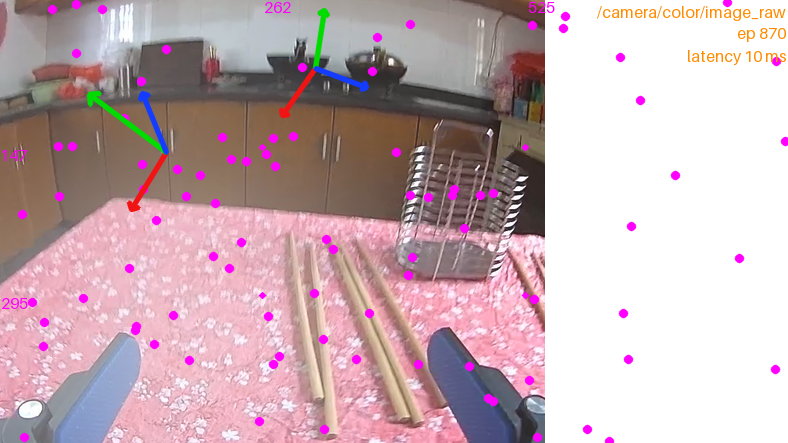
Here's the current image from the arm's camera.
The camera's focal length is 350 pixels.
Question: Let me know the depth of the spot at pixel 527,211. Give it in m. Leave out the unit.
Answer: 1.08

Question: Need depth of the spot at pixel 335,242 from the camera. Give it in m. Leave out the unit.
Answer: 0.43

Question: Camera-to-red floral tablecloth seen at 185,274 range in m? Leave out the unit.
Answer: 0.35

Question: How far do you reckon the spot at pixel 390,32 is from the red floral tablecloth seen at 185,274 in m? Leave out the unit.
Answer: 1.91

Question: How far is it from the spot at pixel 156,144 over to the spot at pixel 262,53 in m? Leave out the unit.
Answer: 0.82

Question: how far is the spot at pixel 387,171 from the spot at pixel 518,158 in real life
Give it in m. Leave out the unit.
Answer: 0.61

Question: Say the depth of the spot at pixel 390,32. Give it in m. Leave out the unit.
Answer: 1.69

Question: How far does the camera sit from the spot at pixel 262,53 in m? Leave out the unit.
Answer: 1.83

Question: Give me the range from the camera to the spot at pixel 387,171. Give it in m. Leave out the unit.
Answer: 1.46

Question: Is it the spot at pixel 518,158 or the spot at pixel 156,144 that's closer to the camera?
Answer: spot at pixel 518,158

